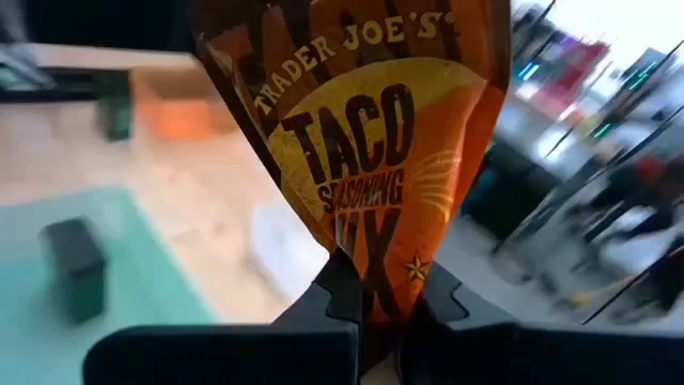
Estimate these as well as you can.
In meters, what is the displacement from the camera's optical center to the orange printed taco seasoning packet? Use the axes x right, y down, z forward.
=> [0.004, -0.026, 0.081]
